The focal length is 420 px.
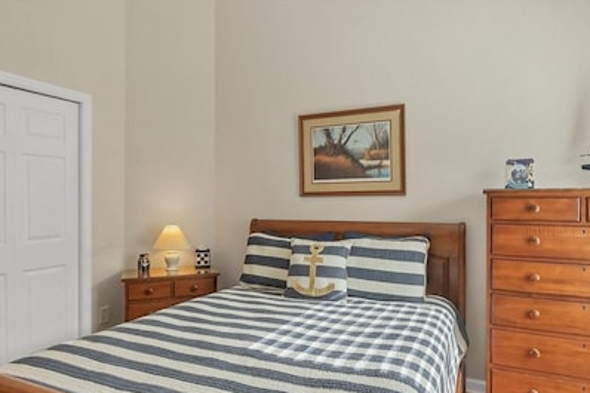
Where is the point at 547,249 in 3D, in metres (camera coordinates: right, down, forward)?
(1.29, 0.27, 2.11)

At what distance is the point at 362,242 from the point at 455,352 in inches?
32.4

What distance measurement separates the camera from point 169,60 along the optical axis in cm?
351

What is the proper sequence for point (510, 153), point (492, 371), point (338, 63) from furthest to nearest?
point (338, 63) → point (510, 153) → point (492, 371)

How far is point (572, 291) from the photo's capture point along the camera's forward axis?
205 centimetres

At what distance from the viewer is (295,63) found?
10.9 ft

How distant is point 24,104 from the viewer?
274 centimetres

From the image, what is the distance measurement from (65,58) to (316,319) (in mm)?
2473

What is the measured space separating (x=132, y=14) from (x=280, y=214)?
1984mm

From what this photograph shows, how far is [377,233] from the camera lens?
2.93 meters

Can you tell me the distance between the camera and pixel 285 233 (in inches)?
127

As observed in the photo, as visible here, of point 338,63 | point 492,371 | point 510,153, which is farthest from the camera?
point 338,63

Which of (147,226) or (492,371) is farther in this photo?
(147,226)

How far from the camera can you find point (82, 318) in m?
3.10

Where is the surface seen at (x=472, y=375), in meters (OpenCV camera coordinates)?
(1.18, 1.19, 2.75)

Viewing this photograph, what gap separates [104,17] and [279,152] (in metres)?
1.66

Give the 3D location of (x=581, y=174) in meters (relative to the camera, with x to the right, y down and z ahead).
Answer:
(1.74, -0.13, 2.52)

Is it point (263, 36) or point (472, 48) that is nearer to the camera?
point (472, 48)

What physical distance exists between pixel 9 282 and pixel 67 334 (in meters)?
0.59

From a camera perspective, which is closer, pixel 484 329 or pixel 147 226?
pixel 484 329

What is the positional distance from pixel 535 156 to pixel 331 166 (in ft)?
4.48

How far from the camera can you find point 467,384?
274 centimetres

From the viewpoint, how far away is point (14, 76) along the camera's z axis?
2.63 m
